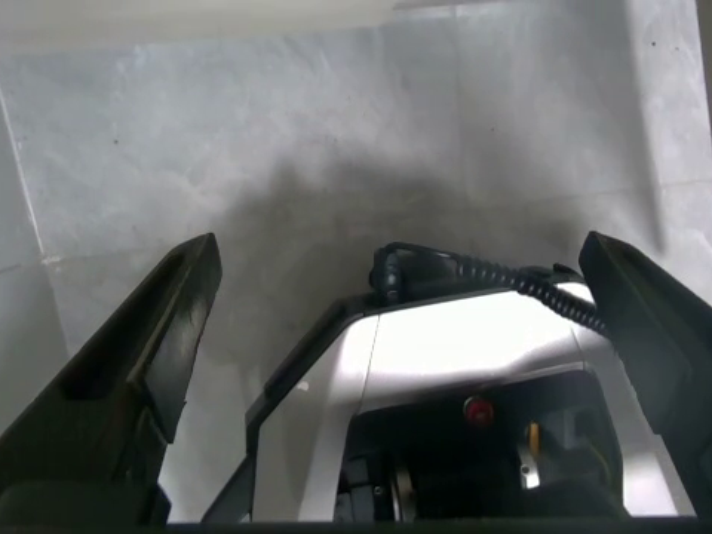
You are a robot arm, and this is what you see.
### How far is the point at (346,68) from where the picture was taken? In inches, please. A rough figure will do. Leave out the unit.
24

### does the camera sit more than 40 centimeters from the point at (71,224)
Yep.

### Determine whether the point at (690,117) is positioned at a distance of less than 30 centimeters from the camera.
Nope.

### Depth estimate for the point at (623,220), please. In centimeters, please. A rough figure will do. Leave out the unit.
73

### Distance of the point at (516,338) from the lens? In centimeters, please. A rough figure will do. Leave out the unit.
45

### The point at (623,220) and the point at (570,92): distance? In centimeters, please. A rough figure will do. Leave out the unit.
22

